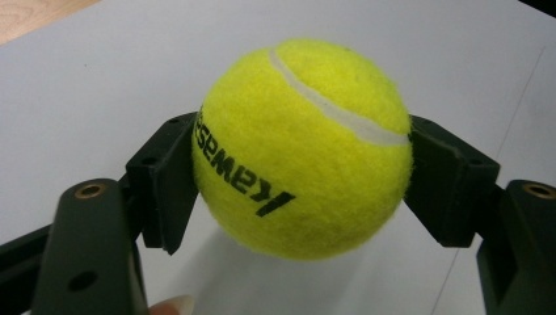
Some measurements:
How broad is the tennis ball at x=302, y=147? 2.5 inches
